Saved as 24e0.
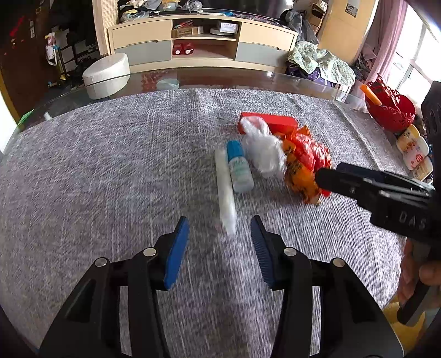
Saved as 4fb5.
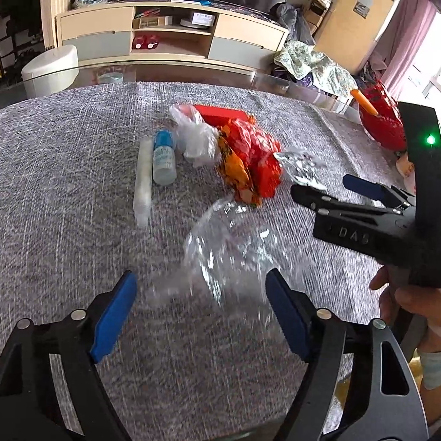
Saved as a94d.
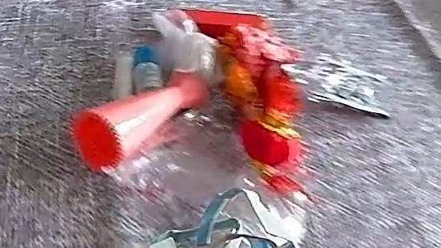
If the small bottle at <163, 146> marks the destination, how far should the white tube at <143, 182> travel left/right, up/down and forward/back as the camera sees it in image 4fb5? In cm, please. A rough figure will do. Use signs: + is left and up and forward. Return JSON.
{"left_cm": -1, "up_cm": 3, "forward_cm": 2}
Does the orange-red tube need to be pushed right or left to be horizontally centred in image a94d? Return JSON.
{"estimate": "right"}
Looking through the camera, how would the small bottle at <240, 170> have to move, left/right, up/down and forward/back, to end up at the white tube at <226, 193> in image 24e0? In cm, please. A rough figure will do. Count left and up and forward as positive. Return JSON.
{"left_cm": 1, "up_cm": -2, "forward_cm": -1}
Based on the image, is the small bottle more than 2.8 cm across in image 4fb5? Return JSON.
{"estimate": false}
